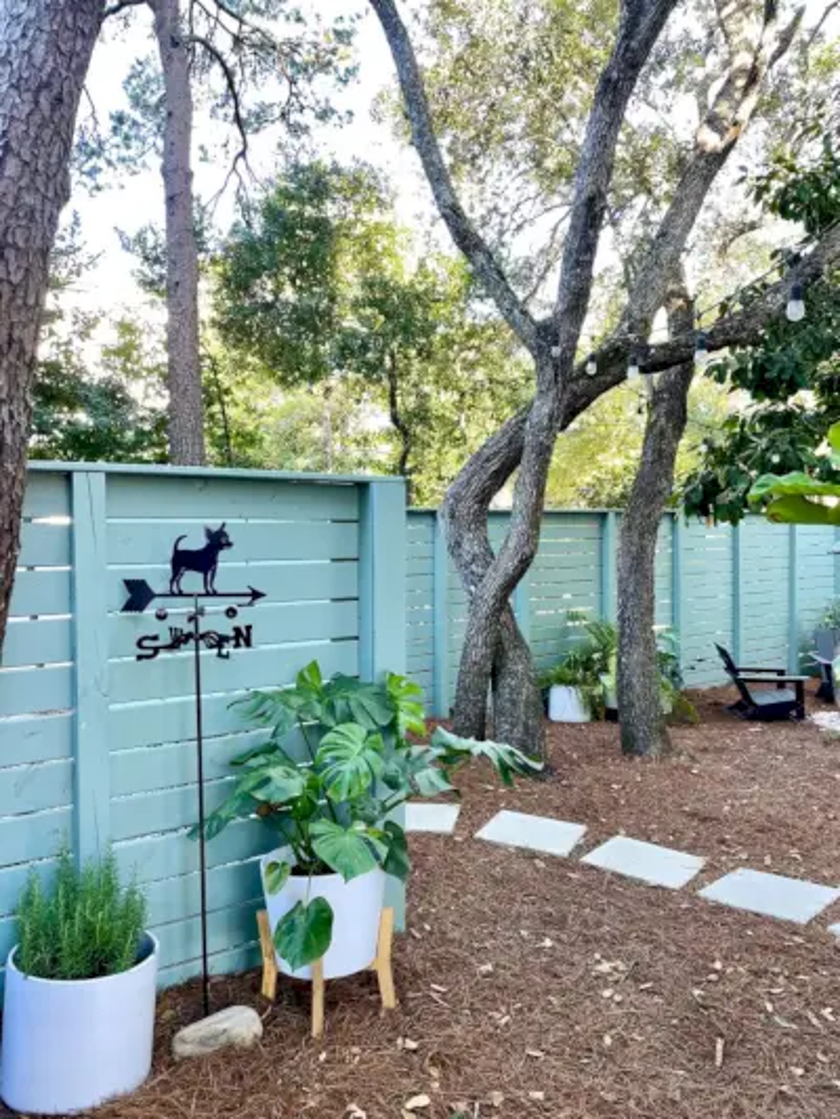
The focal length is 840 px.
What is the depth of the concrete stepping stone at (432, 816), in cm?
376.8
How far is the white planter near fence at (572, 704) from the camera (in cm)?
607.0
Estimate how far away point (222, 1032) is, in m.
2.084
